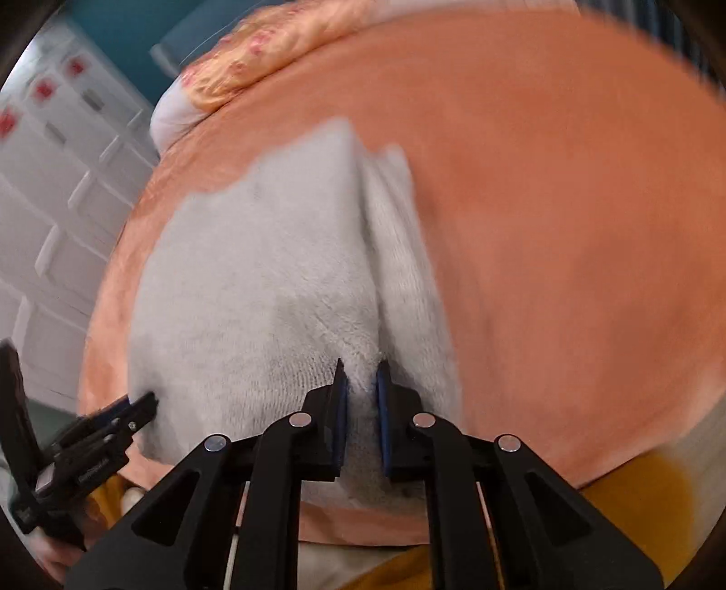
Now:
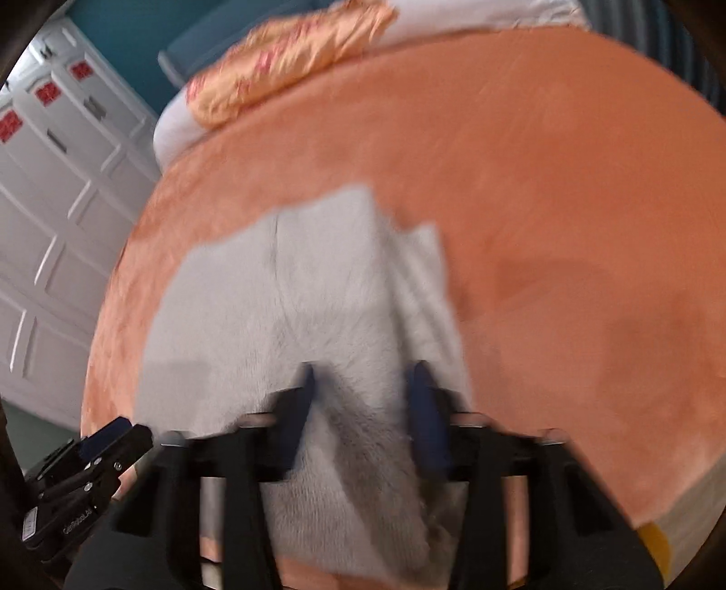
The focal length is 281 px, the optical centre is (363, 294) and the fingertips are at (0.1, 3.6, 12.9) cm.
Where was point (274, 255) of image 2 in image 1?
[260, 192]
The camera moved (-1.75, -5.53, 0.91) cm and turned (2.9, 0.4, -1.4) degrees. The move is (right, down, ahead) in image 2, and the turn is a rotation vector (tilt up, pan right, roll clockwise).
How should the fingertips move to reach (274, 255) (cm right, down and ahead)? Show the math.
Same point in image 1: (260, 192)
Lens distortion: too large to triangulate
Estimated depth ≈ 19.6 cm
Right of the camera ≈ -6.4 cm
Down from the camera ≈ -2.8 cm
Offset = (right, down, depth) - fingertips = (-6.4, -2.8, 19.6) - (0.1, 3.6, 12.9) = (-6.5, -6.4, 6.7) cm
Would the fingertips close on that exact spot? no
